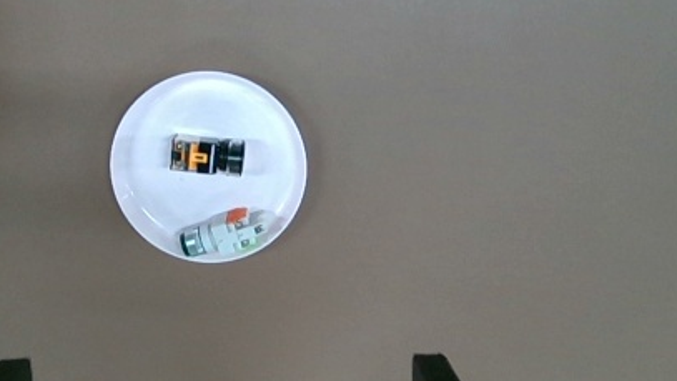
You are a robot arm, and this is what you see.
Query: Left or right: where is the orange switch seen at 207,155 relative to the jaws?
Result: left
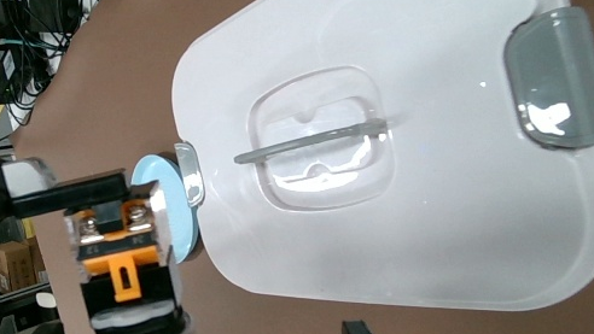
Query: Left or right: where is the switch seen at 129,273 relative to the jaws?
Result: left
